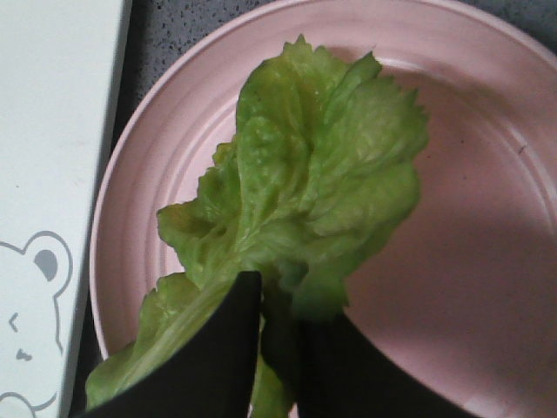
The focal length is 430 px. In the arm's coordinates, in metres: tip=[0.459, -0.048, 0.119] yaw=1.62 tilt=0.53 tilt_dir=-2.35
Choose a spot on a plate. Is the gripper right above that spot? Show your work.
Plate: pixel (455, 300)
Where the gripper would land: (278, 304)
Gap right in the picture ≈ 0.047 m
Gap up in the picture ≈ -0.006 m
Picture right, in the arm's axes = (cos(yaw), sin(yaw)) = (cos(1.62), sin(1.62)) = (-0.049, 0.999)
Picture up, in the arm's axes = (-sin(yaw), cos(yaw)) = (-0.999, -0.049)
Move = gap right × picture right + gap up × picture up = 0.047 × (-0.049, 0.999) + (-0.006) × (-0.999, -0.049) = (0.004, 0.047) m
Goal = tip + move = (0.459, -0.048) + (0.004, 0.047) = (0.463, -0.001) m
Distance to move = √(0.004² + 0.047²) = 0.047 m
Lined up (within 0.02 m)? 0.047 ≥ 0.02, so no
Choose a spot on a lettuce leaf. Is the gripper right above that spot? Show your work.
Lettuce leaf: pixel (310, 189)
Where the gripper would land: (278, 304)
Gap right in the picture ≈ 0.007 m
Gap up in the picture ≈ 0.033 m
Picture right, in the arm's axes = (cos(yaw), sin(yaw)) = (cos(1.62), sin(1.62)) = (-0.049, 0.999)
Picture up, in the arm's axes = (-sin(yaw), cos(yaw)) = (-0.999, -0.049)
Move = gap right × picture right + gap up × picture up = 0.007 × (-0.049, 0.999) + 0.033 × (-0.999, -0.049) = (-0.033, 0.005) m
Goal = tip + move = (0.459, -0.048) + (-0.033, 0.005) = (0.426, -0.043) m
Distance to move = √((-0.033)² + 0.005²) = 0.033 m
Lined up (within 0.02 m)? 0.033 ≥ 0.02, so no
